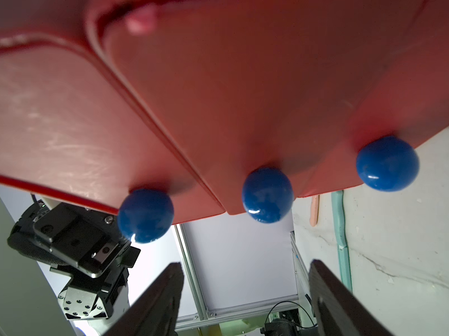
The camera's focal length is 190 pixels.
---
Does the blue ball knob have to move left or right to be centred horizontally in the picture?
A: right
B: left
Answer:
A
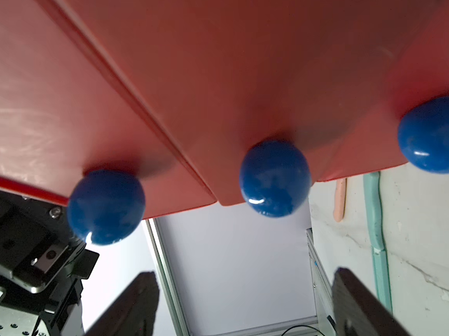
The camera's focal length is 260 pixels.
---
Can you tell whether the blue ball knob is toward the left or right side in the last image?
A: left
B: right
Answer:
A
